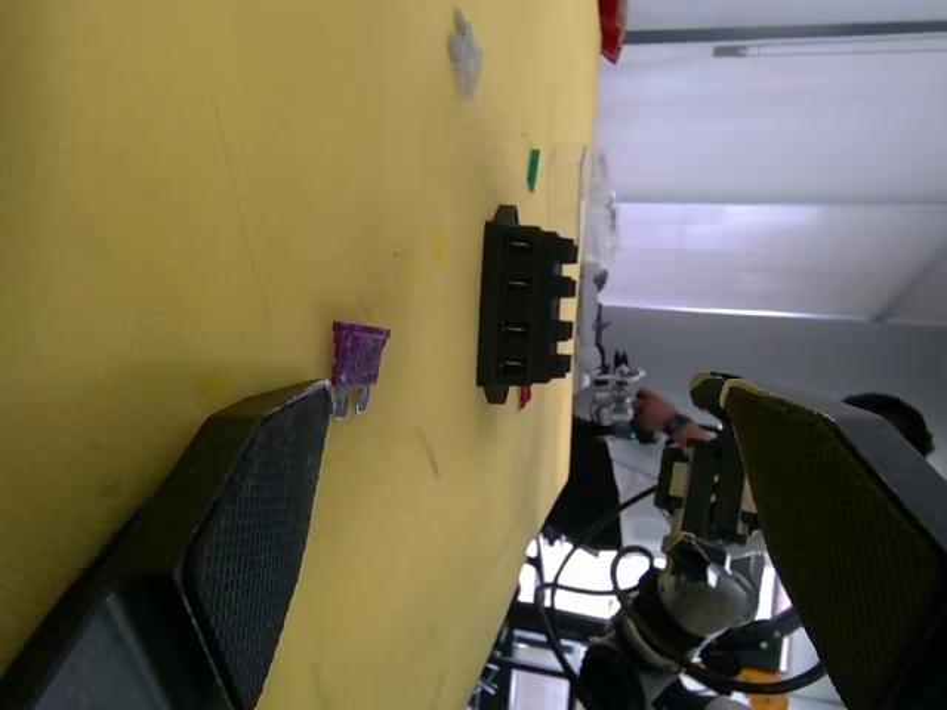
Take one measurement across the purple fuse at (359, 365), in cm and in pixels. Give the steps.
Physical size ≈ 2.1 cm
Edge pixels: (358, 414), (361, 325)
Size in the image = sqrt((361 - 358)^2 + (414 - 325)^2) = 89 px
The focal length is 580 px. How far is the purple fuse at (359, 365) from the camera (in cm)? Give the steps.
Distance = focal length * physical size / size in the image = 580 * 2.1 / 89 = 13.7 cm
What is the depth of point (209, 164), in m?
0.09
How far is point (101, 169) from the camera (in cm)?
6.9
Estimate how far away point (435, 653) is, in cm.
21.2
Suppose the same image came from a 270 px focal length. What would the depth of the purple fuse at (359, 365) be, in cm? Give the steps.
Distance = focal length * physical size / size in the image = 270 * 2.1 / 89 = 6.4 cm
